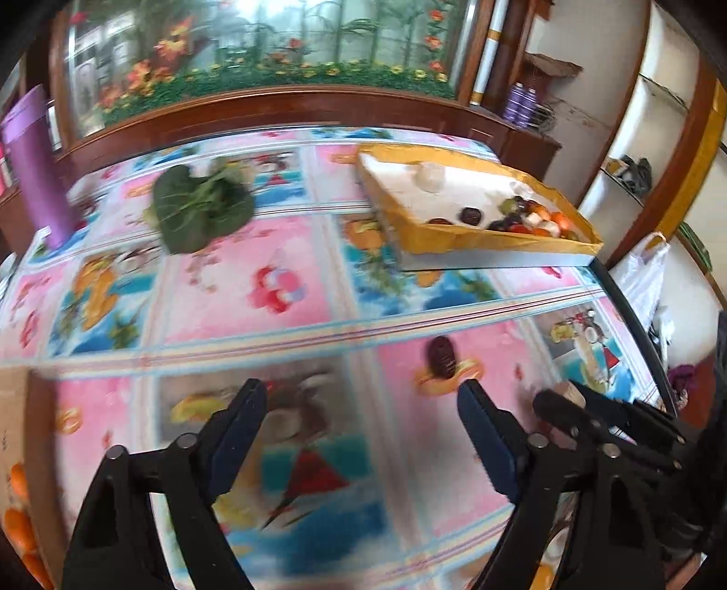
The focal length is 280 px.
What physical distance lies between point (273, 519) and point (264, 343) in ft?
0.352

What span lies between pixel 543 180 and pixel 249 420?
5.793ft

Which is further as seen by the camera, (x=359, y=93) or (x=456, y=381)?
(x=359, y=93)

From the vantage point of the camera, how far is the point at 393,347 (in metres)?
0.182

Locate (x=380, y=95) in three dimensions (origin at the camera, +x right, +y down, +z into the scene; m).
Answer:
(0.071, -0.805, 0.930)

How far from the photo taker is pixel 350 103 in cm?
93.0

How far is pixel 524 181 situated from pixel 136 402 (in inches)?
21.42

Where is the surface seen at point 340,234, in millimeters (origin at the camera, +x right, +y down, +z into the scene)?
(-21, -54, 248)

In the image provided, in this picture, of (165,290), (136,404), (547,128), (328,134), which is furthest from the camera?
(547,128)

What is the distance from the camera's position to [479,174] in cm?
36.0

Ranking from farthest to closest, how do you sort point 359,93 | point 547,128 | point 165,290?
point 547,128 > point 359,93 > point 165,290

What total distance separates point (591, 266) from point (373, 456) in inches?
14.57

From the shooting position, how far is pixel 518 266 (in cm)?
25.6

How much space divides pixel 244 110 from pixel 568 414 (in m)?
1.184

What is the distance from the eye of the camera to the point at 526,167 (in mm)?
1190

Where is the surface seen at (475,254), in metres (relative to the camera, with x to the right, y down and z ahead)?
(0.093, -0.035, 0.222)

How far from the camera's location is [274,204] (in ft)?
0.880

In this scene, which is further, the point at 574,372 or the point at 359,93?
the point at 359,93

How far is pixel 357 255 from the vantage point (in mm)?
233

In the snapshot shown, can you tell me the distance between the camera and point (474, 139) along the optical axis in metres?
1.132

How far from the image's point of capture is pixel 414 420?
15.2 cm

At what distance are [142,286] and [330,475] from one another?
204 millimetres
